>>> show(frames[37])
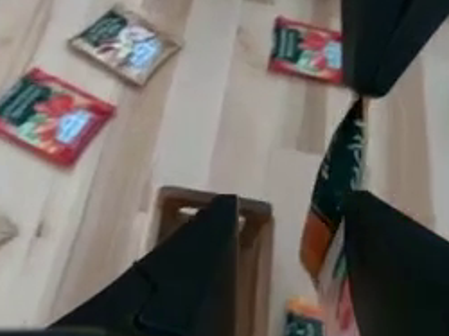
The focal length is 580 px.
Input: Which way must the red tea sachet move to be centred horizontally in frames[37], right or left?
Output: Right.
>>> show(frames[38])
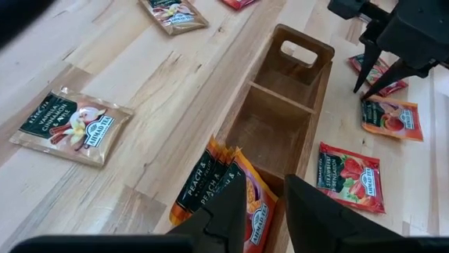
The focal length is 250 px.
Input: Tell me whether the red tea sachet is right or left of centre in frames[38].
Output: Right.
